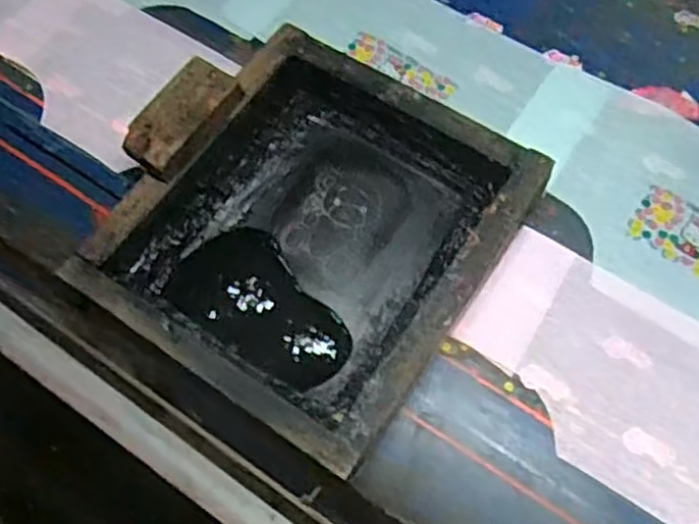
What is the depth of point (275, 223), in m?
0.489
